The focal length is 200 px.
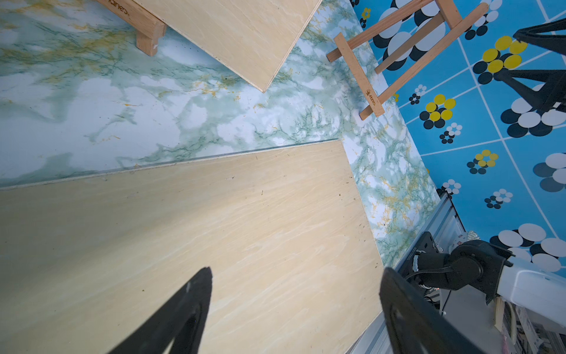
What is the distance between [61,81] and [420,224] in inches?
26.80

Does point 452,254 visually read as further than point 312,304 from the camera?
Yes

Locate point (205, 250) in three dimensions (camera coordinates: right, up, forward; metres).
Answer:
(-0.101, -0.091, 0.229)

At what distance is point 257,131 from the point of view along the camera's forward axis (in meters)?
0.32

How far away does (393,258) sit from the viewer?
415mm

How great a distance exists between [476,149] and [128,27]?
0.80m

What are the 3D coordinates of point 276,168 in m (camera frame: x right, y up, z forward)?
(-0.024, -0.002, 0.312)

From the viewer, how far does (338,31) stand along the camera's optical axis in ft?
1.81

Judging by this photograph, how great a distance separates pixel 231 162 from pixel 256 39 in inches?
5.79

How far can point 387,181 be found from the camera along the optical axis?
481 millimetres

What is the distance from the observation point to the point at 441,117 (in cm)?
59.6

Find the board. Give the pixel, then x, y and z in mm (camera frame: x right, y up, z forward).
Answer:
(214, 229), at (-95, -72, 240)

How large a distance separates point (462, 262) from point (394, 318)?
360 mm

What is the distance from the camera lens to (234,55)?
25.0 centimetres

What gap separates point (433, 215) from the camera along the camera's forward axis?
1.821 feet

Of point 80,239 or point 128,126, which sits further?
point 128,126

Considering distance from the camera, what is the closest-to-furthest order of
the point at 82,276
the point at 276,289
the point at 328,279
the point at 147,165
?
the point at 82,276, the point at 147,165, the point at 276,289, the point at 328,279

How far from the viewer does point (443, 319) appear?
0.219ft
